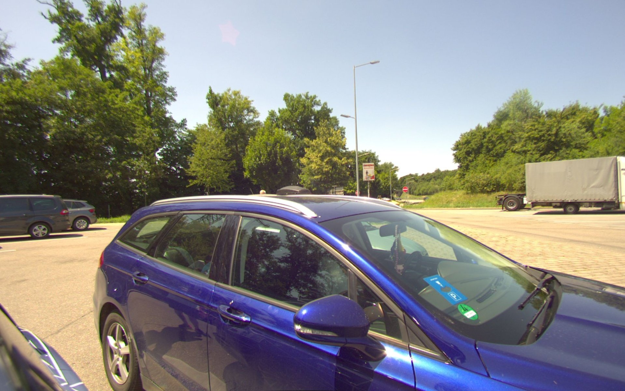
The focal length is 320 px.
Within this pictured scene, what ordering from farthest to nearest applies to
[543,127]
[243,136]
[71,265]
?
1. [243,136]
2. [543,127]
3. [71,265]

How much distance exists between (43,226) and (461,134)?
2099 inches

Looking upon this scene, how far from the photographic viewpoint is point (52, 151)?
2596cm

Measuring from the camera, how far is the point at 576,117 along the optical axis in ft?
128

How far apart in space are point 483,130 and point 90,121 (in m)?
50.4

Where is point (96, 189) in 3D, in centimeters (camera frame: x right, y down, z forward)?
(-1795, -37, 2766)

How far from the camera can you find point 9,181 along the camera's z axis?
2082cm

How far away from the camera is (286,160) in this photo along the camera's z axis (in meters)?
35.5

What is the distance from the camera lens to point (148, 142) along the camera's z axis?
92.1 feet

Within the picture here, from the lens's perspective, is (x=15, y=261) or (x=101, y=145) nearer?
(x=15, y=261)

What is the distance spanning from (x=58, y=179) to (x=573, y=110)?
54.1 m

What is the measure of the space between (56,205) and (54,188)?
49.6ft

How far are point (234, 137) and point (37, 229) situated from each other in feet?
110

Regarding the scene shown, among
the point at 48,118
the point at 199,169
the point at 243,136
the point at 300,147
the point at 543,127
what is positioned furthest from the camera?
the point at 300,147

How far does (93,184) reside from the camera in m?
26.2

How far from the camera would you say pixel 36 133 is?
26810 millimetres

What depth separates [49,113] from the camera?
26739mm

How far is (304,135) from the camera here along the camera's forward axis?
71368 millimetres

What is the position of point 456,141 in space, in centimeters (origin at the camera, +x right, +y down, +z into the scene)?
(2260, -786, 4944)

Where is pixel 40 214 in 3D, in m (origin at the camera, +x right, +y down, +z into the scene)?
(-10.45, 0.78, 12.70)

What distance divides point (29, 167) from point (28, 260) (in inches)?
746

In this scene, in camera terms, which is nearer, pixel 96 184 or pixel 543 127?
pixel 96 184

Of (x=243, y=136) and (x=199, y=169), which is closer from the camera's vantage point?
(x=199, y=169)
